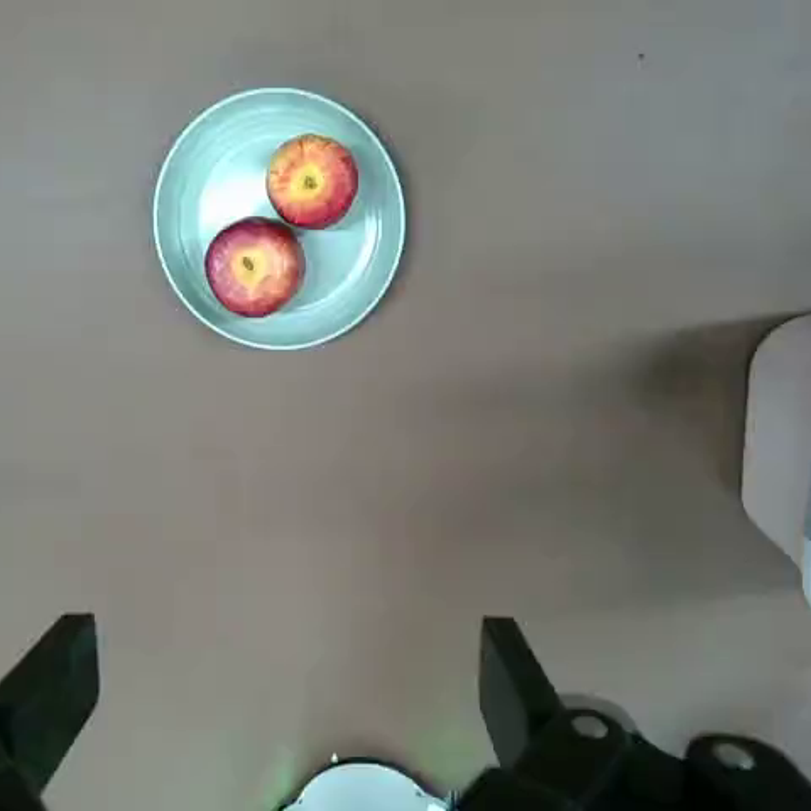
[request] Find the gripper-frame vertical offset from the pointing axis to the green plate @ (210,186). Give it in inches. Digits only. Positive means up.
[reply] 7.3
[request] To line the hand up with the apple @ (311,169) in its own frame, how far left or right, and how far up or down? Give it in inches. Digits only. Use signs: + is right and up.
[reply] (-0.3, 7.2)
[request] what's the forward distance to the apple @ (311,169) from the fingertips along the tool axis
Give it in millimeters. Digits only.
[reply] 334
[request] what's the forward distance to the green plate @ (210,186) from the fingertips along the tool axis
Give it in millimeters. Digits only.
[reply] 397
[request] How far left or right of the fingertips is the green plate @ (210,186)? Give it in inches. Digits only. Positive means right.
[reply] -3.7
